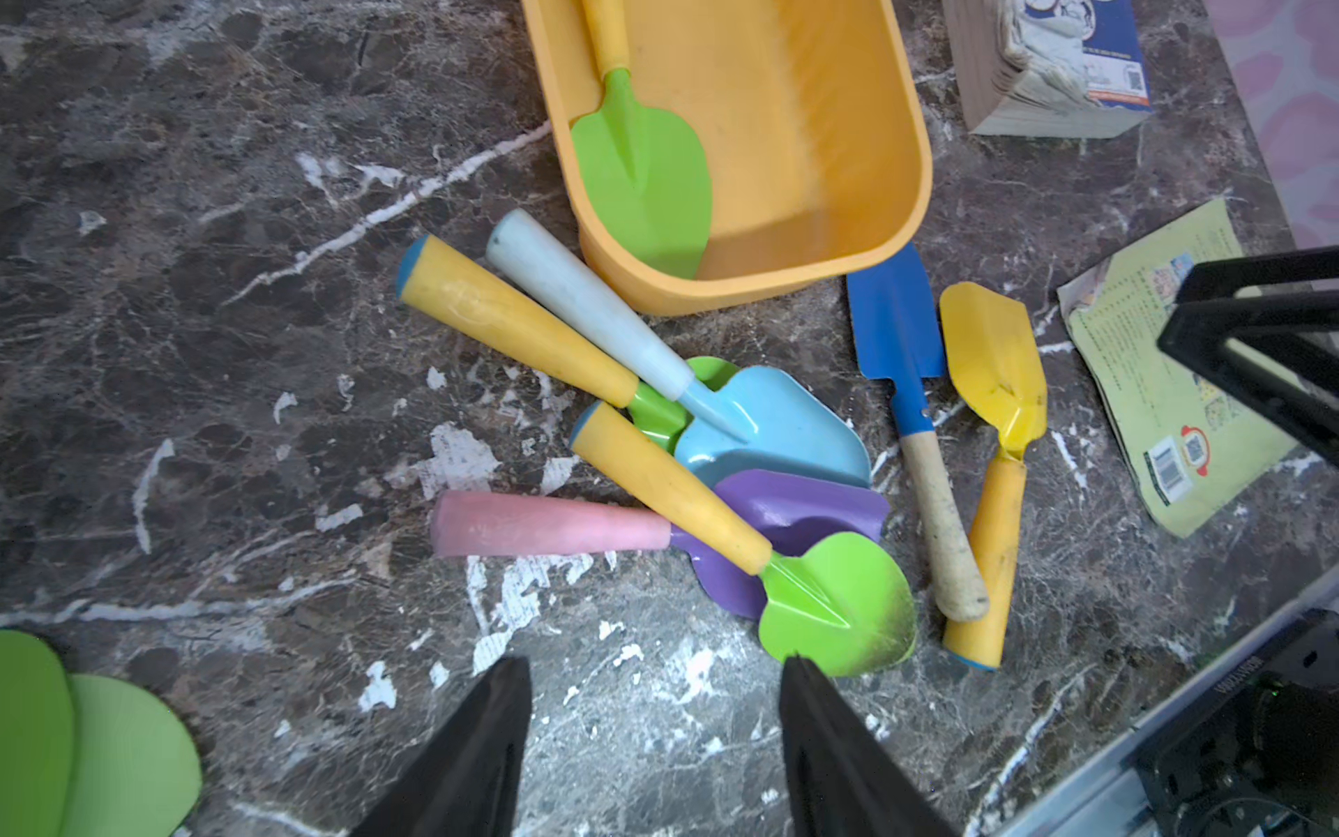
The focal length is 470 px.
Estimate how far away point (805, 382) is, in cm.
26.0
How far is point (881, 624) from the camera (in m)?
0.233
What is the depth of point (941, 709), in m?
0.258
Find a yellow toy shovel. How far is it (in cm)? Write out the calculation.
Location: (997, 373)
Edge pixels: (991, 292), (997, 667)
Size in the image = √((997 − 991)² + (667 − 292)²) = 375 px
Real size ≈ 19.6 cm
Depth = focal length × real size / size in the image = 470 × 19.6 / 375 = 24.6 cm
